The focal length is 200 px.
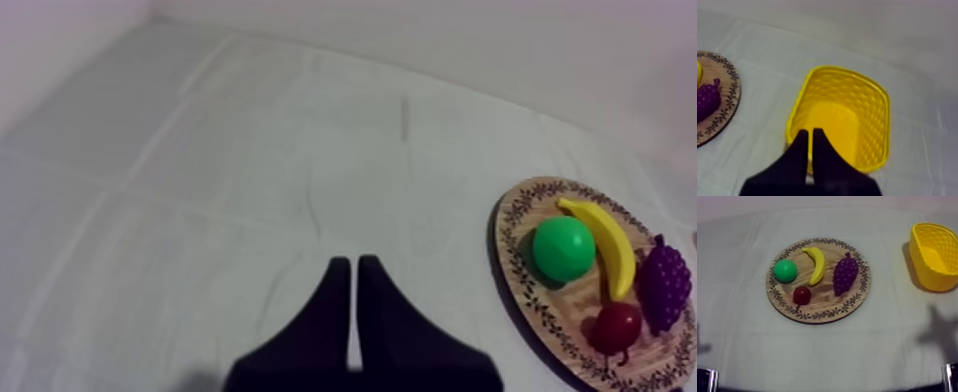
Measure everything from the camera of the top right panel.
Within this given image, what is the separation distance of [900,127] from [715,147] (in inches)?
17.45

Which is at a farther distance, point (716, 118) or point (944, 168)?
point (944, 168)

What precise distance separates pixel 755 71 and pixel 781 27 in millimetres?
217

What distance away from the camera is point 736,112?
1.374 ft

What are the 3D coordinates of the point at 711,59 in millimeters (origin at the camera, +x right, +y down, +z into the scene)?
(-314, -105, 478)

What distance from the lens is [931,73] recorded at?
649mm

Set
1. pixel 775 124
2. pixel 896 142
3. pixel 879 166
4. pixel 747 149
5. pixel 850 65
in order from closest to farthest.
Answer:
pixel 879 166, pixel 747 149, pixel 775 124, pixel 896 142, pixel 850 65

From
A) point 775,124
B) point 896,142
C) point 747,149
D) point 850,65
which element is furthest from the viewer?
point 850,65

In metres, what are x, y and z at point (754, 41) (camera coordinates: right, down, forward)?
(-0.221, -0.175, 0.574)

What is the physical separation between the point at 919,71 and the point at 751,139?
0.573m

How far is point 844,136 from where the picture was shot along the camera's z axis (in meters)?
0.448

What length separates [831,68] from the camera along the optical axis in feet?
1.380

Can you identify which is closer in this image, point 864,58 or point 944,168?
point 944,168

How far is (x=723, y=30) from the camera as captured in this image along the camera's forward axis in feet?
1.886

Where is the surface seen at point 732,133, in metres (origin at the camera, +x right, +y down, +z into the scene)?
(-0.198, 0.075, 0.387)

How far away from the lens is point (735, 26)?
597mm

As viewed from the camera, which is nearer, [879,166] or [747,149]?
[879,166]

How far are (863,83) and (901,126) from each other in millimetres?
170

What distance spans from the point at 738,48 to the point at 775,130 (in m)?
0.290

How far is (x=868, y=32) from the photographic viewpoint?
60.4cm

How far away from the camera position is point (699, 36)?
1.765 ft

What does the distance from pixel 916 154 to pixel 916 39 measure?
0.354 meters

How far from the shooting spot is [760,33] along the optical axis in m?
0.598
